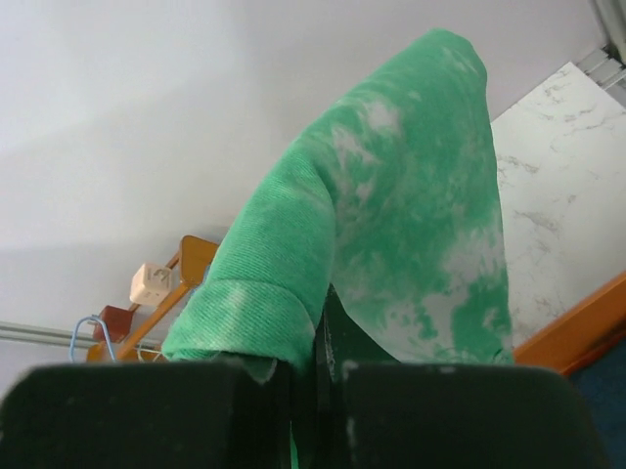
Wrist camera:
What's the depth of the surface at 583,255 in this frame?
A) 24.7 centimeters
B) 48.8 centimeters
B
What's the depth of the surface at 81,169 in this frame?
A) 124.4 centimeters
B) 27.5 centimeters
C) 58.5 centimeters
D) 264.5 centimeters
C
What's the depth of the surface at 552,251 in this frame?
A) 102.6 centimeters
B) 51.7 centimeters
B
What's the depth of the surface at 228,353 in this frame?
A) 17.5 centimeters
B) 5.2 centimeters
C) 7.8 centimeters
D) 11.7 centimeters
C
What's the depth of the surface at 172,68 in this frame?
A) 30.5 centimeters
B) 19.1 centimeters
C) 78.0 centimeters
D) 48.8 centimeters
D
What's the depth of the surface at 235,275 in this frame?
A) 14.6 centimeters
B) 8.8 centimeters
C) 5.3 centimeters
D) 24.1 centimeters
B
